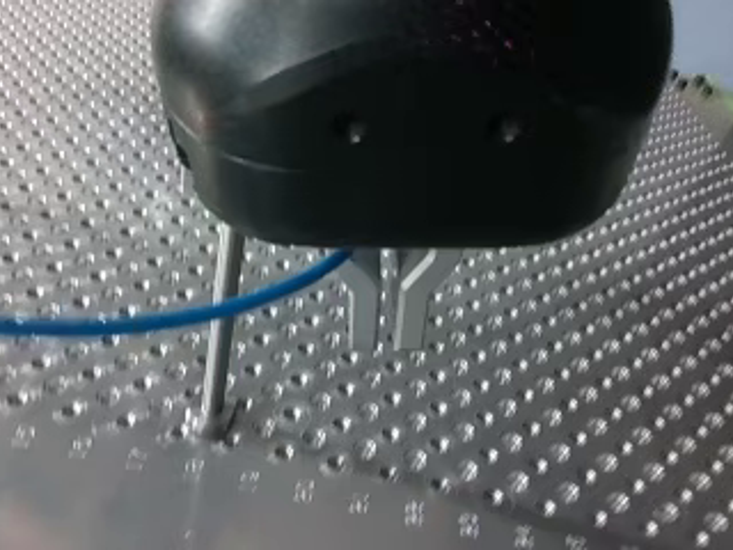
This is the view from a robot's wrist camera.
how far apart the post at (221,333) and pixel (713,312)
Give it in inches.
11.9
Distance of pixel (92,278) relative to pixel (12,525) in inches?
5.2
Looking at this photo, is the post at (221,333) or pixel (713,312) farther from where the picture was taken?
pixel (713,312)
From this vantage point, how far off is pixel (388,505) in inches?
9.8
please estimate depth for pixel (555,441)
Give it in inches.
11.6
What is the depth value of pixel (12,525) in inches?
8.3
